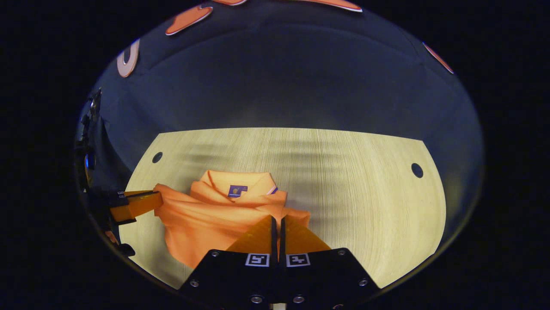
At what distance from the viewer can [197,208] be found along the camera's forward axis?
7.25 inches

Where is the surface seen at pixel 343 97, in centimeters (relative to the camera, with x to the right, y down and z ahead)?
(15.7, -16.1, 26.4)

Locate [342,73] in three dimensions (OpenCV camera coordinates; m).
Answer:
(0.137, -0.198, 0.208)

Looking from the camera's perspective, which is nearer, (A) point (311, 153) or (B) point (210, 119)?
(A) point (311, 153)

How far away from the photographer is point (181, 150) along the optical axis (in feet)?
1.17

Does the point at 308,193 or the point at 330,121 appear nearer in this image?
the point at 308,193

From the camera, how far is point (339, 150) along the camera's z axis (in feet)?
1.04

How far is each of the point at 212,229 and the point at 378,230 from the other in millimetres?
301

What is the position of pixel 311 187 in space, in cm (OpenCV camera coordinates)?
(7.0, 6.4, 25.6)

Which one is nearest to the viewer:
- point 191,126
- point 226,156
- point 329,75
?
point 329,75

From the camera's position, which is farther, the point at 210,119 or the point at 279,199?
the point at 210,119

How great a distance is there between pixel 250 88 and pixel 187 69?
0.17 m

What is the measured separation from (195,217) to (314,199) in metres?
0.22

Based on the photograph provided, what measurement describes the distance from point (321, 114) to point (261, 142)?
0.579 ft

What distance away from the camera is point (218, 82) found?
255 mm

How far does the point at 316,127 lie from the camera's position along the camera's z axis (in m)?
0.37

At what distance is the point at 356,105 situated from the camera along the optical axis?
0.28m

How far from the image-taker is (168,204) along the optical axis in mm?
185

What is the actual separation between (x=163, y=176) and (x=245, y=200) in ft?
0.88

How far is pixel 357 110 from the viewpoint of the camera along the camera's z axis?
0.29 meters

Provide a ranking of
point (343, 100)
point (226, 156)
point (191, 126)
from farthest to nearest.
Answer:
point (191, 126) → point (226, 156) → point (343, 100)

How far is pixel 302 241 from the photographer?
0.09 metres

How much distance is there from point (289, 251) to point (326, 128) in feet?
1.19
